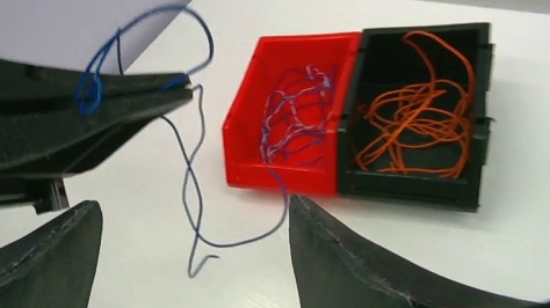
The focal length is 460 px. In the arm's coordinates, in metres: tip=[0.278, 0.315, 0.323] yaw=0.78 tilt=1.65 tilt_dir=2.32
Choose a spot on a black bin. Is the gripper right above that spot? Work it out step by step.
Black bin: pixel (480, 101)
Going straight down, the gripper lands: below the picture
Offset right in the picture ≈ 0.164 m
Offset up in the picture ≈ 0.207 m
Picture right, in the arm's axes = (cos(yaw), sin(yaw)) = (cos(0.78), sin(0.78)) = (0.711, 0.703)
Picture up, in the arm's axes = (-sin(yaw), cos(yaw)) = (-0.703, 0.711)
Move = offset right × picture right + offset up × picture up = 0.164 × (0.711, 0.703) + 0.207 × (-0.703, 0.711) = (-0.029, 0.262) m
New position = tip + move = (0.278, 0.315) + (-0.029, 0.262) = (0.249, 0.577) m
Length of the move = √((-0.029)² + 0.262²) = 0.264 m
Lined up (within 0.02 m)? 0.264 ≥ 0.02, so no
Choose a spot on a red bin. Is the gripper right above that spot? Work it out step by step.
Red bin: pixel (243, 141)
Going straight down, the gripper lands: below the picture
Offset right in the picture ≈ -0.055 m
Offset up in the picture ≈ 0.270 m
Picture right, in the arm's axes = (cos(yaw), sin(yaw)) = (cos(0.78), sin(0.78)) = (0.711, 0.703)
Picture up, in the arm's axes = (-sin(yaw), cos(yaw)) = (-0.703, 0.711)
Move = offset right × picture right + offset up × picture up = -0.055 × (0.711, 0.703) + 0.270 × (-0.703, 0.711) = (-0.229, 0.153) m
New position = tip + move = (0.278, 0.315) + (-0.229, 0.153) = (0.049, 0.468) m
Length of the move = √((-0.229)² + 0.153²) = 0.275 m
Lined up (within 0.02 m)? 0.275 ≥ 0.02, so no
